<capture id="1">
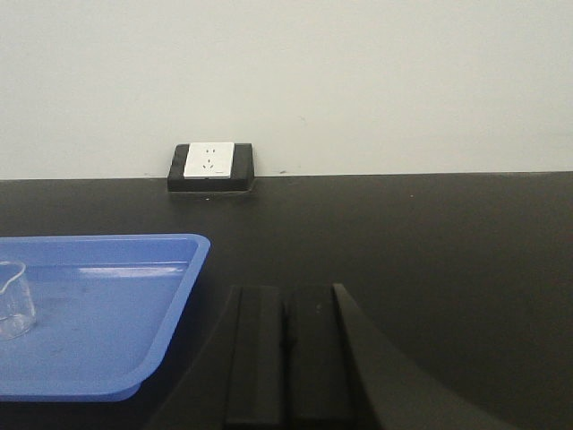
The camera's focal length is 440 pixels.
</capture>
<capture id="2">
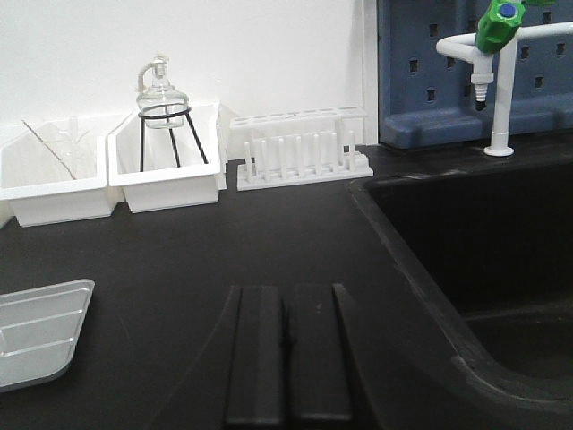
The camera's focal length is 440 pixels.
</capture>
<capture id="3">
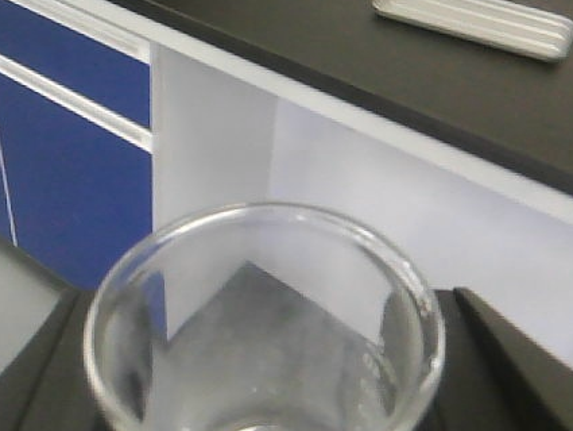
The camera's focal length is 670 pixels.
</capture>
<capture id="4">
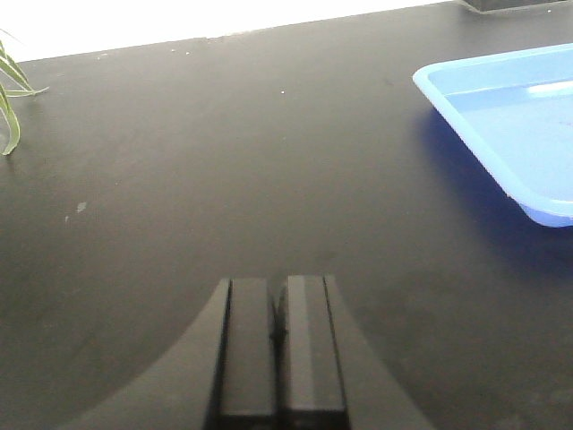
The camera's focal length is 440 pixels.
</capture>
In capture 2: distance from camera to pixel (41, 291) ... 456 millimetres
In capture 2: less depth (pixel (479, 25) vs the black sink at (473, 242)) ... pixel (479, 25)
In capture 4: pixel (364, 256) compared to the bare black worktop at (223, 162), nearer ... pixel (364, 256)
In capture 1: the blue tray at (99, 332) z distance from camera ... 399 millimetres
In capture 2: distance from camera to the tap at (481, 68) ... 589 millimetres
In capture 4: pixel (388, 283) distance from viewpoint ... 273 millimetres
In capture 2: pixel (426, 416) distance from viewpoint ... 68 millimetres
